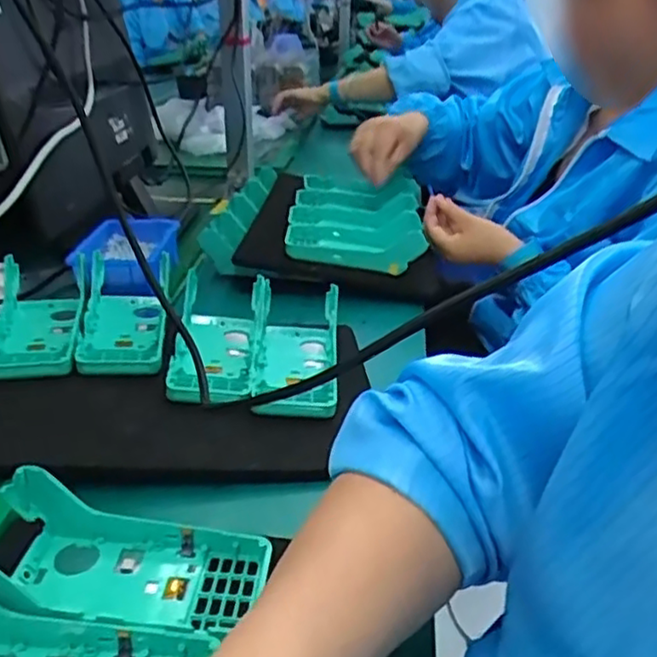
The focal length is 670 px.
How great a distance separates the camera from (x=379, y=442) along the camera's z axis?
33.7 centimetres

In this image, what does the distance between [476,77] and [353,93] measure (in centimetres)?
31.3

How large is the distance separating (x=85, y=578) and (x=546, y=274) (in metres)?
0.617

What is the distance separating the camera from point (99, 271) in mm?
724

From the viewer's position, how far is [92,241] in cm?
81.9

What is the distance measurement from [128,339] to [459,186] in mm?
669

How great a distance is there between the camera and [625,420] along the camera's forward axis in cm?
25.3

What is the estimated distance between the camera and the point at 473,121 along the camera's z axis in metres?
1.074

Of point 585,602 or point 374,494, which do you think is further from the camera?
point 374,494

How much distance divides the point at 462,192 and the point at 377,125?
0.841 feet

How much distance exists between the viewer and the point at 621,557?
0.262m

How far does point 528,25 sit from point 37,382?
1417 millimetres

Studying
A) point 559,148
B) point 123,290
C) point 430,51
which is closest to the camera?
point 123,290

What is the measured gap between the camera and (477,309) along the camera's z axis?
1018 millimetres

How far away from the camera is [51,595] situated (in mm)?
395

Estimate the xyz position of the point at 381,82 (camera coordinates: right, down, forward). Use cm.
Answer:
(13.5, -62.3, 170.9)

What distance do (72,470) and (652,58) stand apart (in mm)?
742

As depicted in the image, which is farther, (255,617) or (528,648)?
(528,648)

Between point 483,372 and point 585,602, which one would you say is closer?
point 585,602

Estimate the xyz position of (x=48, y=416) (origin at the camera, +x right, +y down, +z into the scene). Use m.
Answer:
(-0.224, 0.071, 0.539)

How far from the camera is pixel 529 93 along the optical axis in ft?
3.309

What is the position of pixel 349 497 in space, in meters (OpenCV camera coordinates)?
(0.010, 0.078, 0.311)

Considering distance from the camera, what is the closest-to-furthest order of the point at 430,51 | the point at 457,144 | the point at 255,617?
the point at 255,617, the point at 457,144, the point at 430,51
